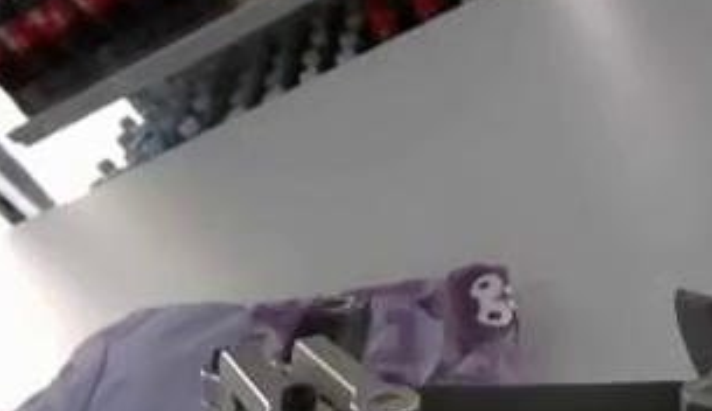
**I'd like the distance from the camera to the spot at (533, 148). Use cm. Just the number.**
39.6

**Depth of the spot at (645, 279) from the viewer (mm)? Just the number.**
295

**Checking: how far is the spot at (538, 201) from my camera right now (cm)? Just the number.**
36.5

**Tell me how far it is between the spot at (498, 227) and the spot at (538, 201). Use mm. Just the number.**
23

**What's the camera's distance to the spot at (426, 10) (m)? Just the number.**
1.111

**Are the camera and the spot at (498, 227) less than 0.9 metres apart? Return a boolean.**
True

